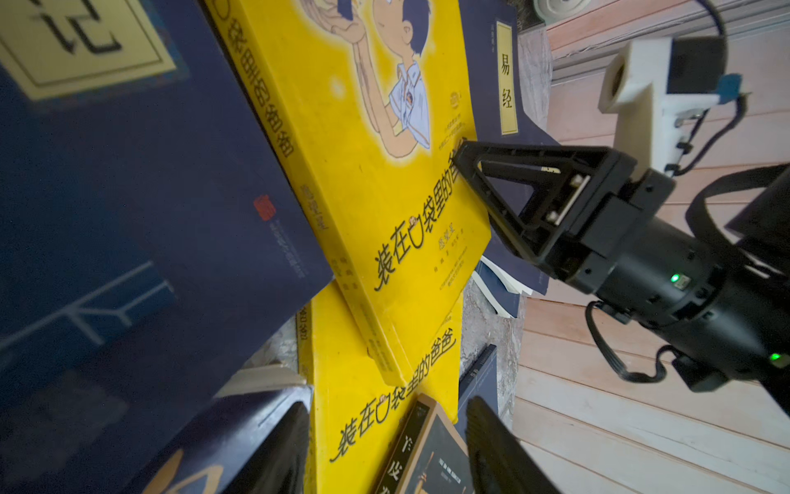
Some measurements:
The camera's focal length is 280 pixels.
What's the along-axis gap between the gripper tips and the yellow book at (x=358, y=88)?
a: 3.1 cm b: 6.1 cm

b: 6.1 cm

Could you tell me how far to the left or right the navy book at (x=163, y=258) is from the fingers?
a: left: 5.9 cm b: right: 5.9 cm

a: left: 5.9 cm

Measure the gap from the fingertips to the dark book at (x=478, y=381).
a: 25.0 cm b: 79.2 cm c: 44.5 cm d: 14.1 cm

a: 25.0 cm

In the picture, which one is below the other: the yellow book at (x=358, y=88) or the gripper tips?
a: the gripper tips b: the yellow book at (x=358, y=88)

a: the gripper tips

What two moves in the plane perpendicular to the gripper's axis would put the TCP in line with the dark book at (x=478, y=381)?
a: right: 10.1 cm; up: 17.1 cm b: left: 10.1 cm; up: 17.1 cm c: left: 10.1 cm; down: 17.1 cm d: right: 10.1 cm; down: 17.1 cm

d: right: 10.1 cm; down: 17.1 cm

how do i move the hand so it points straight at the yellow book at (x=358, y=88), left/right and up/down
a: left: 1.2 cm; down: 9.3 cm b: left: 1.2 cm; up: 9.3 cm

b: left: 1.2 cm; up: 9.3 cm

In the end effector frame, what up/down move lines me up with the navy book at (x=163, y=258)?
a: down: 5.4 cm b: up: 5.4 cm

b: up: 5.4 cm

